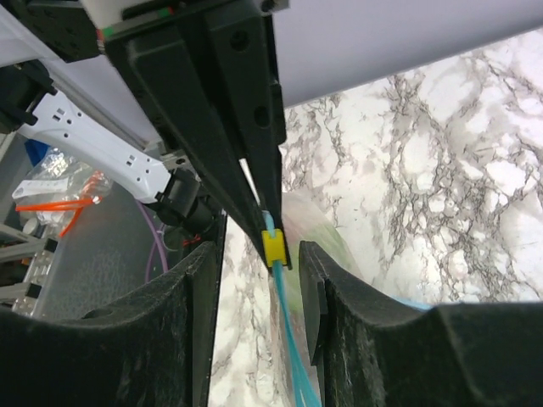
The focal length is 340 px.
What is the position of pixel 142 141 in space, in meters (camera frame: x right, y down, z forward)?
(-0.341, -0.168, 0.873)

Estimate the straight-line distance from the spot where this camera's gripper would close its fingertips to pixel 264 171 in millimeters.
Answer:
36

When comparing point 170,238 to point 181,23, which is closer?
point 181,23

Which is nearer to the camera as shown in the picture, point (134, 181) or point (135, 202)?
point (134, 181)

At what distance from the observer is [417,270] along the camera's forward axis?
1.475ft

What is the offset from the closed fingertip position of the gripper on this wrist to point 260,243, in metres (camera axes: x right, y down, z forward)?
(0.000, 0.001, 0.018)

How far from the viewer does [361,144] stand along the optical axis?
58.9 cm

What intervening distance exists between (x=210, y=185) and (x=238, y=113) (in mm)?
38

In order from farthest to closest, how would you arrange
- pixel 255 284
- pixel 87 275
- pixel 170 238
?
1. pixel 87 275
2. pixel 170 238
3. pixel 255 284

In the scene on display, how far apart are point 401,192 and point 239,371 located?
36.2cm

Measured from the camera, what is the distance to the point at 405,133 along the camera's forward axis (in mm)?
560

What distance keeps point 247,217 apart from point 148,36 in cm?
8.6

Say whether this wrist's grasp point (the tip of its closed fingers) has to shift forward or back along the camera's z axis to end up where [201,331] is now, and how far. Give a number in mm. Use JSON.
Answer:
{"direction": "back", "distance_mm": 43}

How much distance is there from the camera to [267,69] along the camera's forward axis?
140mm

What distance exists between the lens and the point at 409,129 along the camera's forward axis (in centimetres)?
56.2

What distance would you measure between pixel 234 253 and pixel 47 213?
57.8 cm

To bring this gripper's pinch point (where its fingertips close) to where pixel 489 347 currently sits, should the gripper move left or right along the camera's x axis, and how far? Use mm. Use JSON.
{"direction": "right", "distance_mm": 28}

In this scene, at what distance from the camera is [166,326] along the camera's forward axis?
7.1cm

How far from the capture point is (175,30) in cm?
12.5

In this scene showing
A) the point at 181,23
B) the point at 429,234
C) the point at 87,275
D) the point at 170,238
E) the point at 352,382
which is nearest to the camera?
the point at 352,382

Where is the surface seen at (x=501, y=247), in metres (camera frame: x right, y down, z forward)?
(0.290, 0.053, 0.420)

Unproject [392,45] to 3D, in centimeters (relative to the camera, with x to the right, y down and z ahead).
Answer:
(22.4, -30.0, 62.1)

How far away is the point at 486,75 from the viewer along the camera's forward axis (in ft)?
1.794

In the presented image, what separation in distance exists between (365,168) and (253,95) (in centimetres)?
44.9

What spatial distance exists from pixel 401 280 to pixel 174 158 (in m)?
0.367

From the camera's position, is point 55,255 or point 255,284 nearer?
point 255,284

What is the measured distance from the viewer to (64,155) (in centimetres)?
89.7
